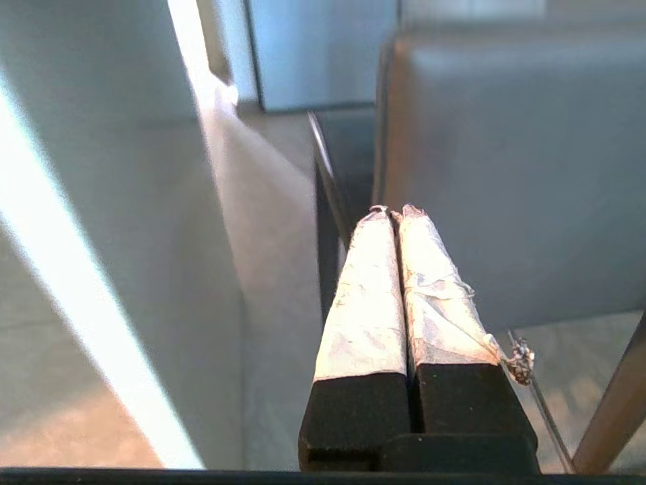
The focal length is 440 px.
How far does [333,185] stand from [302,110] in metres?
1.624

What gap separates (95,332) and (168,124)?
1.020ft

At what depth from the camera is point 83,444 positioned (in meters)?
0.888

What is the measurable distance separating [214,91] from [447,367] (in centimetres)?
232.9

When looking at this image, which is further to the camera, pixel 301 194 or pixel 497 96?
pixel 301 194

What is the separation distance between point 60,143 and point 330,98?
73.50 inches

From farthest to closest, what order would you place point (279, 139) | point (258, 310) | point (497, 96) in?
1. point (279, 139)
2. point (258, 310)
3. point (497, 96)

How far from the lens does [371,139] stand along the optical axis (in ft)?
1.920

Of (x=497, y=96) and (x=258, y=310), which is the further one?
(x=258, y=310)

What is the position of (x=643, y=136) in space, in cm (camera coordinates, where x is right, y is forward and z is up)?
(19.5, 24.8, 6.4)

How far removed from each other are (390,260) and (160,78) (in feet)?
1.782

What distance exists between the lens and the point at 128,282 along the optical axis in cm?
36.1

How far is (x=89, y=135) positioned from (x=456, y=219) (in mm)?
262

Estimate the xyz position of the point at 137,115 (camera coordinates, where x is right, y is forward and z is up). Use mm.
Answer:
(-181, 440, 125)

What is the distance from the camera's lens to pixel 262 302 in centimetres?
116.9

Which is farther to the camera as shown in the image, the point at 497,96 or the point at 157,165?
the point at 157,165

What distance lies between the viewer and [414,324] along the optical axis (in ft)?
0.283

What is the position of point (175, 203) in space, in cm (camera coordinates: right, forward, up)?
(-18.2, 55.4, 4.9)

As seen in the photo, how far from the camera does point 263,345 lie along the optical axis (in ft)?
3.477

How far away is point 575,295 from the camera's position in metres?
0.351

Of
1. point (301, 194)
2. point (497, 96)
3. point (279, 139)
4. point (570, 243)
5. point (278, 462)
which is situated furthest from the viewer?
point (279, 139)

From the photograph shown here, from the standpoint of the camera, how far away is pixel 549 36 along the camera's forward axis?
216mm

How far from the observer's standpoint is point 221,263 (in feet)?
2.905
